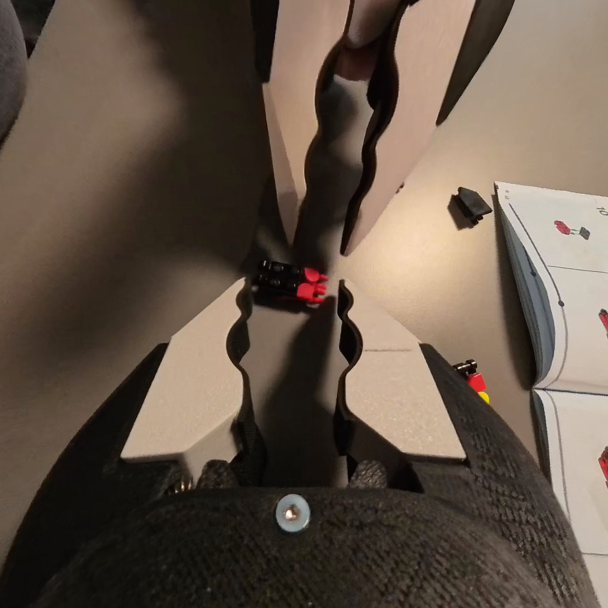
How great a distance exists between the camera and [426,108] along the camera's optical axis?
0.120m

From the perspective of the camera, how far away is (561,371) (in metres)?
0.151

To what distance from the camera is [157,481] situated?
0.057 metres

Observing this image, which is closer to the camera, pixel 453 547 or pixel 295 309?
pixel 453 547

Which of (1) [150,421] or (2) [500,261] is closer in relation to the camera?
(1) [150,421]

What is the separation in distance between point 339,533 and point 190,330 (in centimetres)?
7.3

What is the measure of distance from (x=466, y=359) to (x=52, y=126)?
268 millimetres

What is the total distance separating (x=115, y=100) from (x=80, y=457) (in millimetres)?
211

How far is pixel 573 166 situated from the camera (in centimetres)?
21.7

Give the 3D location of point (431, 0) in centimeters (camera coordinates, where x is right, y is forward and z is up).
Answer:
(4.5, 10.8, 10.7)

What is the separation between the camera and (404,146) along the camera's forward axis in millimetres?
125

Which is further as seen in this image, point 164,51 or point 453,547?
point 164,51

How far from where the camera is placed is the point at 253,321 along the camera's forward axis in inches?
5.89

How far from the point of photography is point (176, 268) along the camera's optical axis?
0.153 metres

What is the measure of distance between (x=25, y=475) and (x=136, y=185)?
14.6cm

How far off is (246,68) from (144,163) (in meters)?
0.102

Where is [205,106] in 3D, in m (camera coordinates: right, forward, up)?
(-0.063, 0.189, 0.126)

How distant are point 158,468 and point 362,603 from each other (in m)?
0.043

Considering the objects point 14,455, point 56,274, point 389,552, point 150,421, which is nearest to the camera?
point 389,552

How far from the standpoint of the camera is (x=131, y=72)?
19.0 centimetres

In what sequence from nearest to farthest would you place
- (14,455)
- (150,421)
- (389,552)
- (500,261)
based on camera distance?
(389,552) → (150,421) → (14,455) → (500,261)

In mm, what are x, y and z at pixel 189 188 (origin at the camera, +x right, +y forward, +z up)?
(-66, 169, 66)

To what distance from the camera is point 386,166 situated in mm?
127
